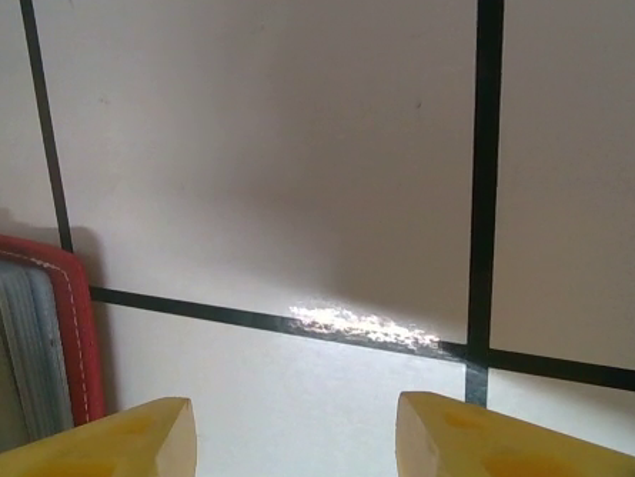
how far behind point column 478, row 233, depth-wise, is point column 137, row 156?
A) 3.0 inches B) 1.3 inches C) 2.0 inches D) 0.9 inches
D
